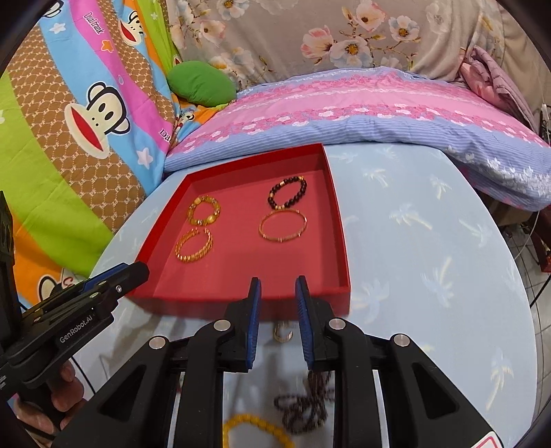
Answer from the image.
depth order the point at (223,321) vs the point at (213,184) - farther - the point at (213,184)
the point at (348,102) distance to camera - 48.4 cm
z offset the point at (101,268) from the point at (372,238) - 9.9 cm
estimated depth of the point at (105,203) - 35.6 cm
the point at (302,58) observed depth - 83.4 cm
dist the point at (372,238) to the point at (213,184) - 27.8 cm
